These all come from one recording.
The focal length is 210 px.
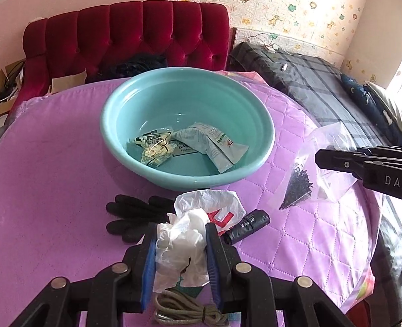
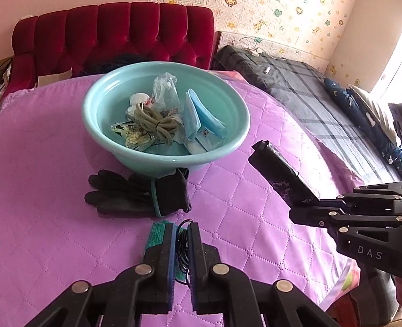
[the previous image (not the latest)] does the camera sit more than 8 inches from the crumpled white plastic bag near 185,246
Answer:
nope
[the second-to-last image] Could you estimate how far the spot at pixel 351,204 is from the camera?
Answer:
14 inches
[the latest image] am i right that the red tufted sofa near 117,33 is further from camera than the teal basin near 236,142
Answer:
yep
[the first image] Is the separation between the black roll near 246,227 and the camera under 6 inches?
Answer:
nope
